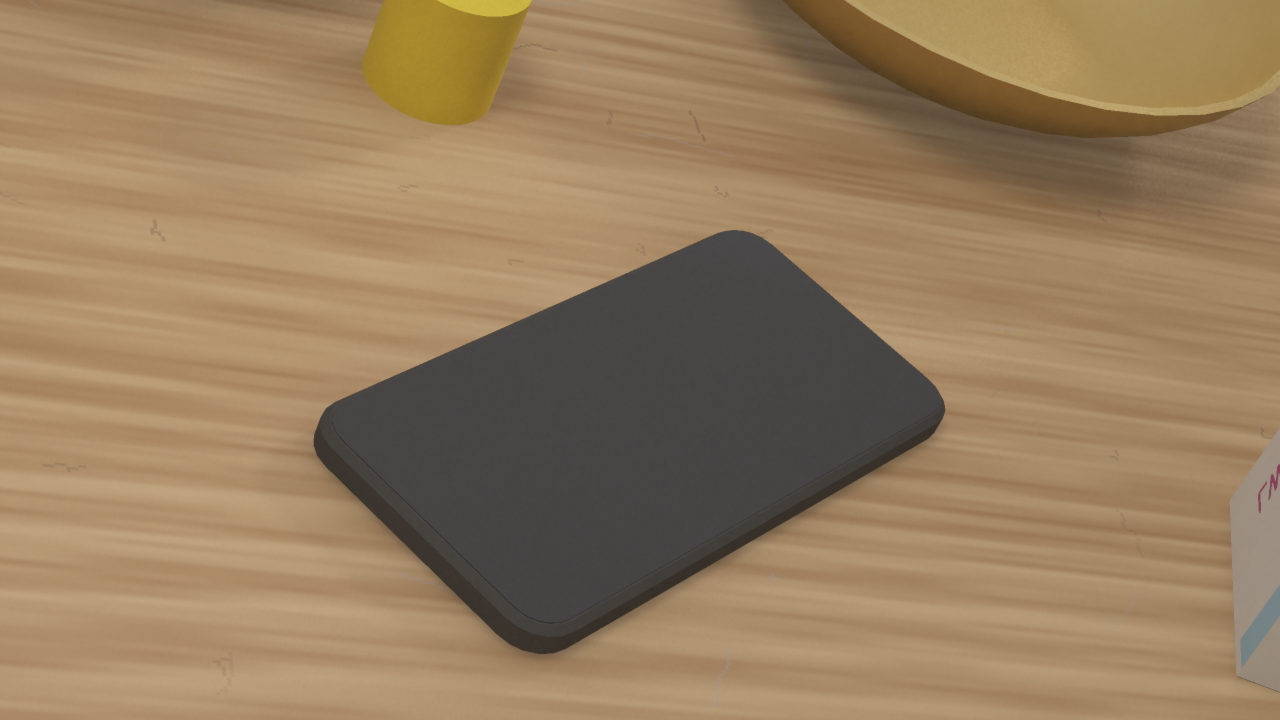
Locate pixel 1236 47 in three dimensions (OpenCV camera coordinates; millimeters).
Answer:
(164, -86, 755)

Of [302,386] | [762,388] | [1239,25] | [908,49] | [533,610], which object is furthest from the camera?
[1239,25]

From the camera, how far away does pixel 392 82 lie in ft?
2.084

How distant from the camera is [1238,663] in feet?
1.944

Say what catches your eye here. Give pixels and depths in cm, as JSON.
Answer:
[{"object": "phone", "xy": [626, 436], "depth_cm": 56.8}]

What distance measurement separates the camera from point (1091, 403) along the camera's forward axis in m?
0.648

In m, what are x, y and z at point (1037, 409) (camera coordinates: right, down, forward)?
(0.092, 0.012, 0.639)

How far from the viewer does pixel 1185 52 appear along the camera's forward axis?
2.500 ft

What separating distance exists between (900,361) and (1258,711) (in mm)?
110

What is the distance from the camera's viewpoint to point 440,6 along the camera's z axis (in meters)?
0.619

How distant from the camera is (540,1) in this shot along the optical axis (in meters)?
0.694

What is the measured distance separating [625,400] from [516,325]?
0.094ft

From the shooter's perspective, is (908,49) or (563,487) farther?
(908,49)

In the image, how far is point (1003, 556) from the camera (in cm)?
59.5

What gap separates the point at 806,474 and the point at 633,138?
0.395 feet

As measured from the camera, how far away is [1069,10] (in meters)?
0.779

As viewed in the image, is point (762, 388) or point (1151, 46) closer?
point (762, 388)

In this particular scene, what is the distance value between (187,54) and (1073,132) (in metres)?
0.223
